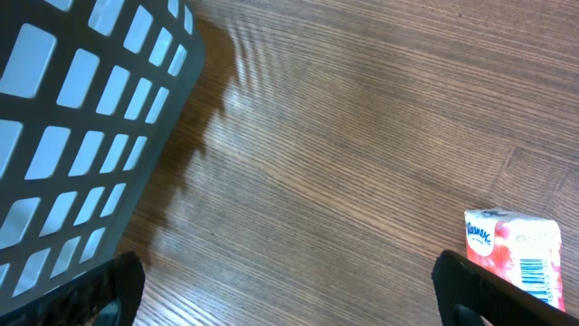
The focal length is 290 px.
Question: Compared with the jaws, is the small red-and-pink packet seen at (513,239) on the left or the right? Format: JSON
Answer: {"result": "right"}

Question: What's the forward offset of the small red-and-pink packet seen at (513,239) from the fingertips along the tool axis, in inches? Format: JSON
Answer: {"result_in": 2.2}

